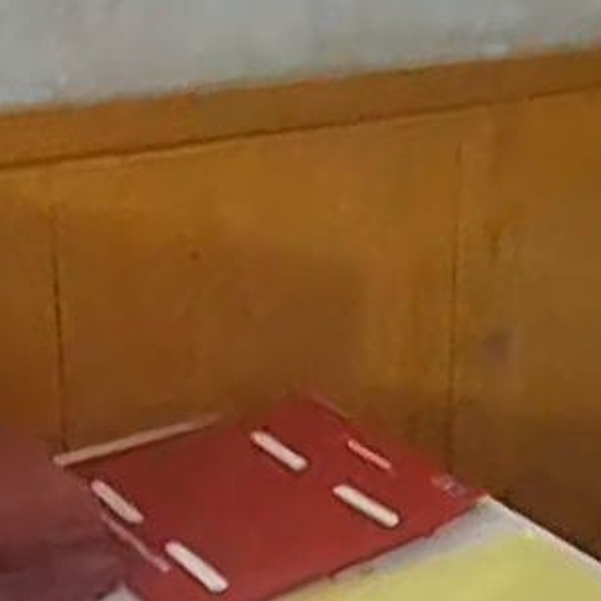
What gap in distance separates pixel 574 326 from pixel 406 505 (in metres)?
0.73

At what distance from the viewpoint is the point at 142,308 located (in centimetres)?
106.4

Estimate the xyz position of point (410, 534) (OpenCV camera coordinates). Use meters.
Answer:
(0.071, 0.152, 0.817)

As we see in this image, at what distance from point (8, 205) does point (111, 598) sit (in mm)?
279

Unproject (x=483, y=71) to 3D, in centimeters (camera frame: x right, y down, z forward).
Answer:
(17.1, -21.6, 116.9)

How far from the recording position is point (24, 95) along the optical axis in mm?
857

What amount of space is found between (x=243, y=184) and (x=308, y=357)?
183 millimetres

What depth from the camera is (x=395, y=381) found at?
113.6 centimetres

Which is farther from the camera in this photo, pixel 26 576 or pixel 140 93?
pixel 140 93

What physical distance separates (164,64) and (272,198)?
0.16m

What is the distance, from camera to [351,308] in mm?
1096

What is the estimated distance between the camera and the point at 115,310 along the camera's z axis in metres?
1.06

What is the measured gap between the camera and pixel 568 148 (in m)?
1.36

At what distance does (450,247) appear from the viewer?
1093 millimetres

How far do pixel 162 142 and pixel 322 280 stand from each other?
0.692 ft

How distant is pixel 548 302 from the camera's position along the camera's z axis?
149.5 centimetres

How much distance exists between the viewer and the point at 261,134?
991 millimetres

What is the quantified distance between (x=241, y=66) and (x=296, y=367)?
0.28 metres

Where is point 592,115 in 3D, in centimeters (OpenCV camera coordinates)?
(30.7, -19.7, 132.7)
